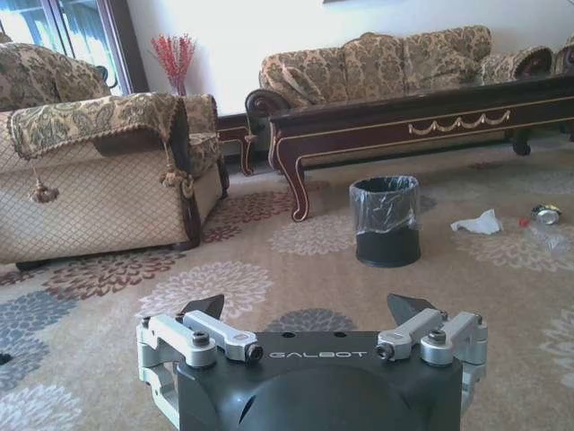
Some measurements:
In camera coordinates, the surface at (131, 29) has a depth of 127.9 in.
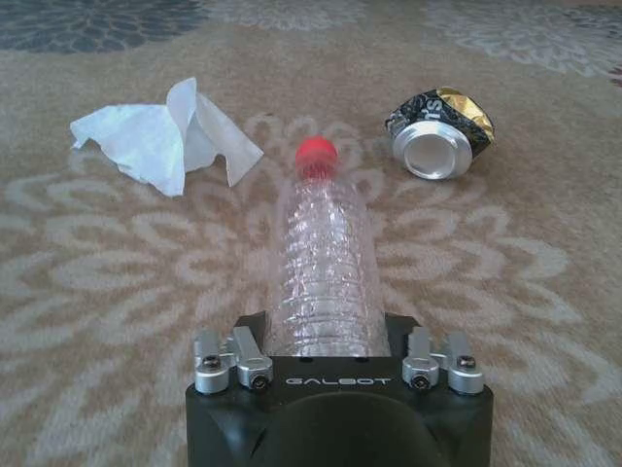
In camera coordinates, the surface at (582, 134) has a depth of 17.2 in.
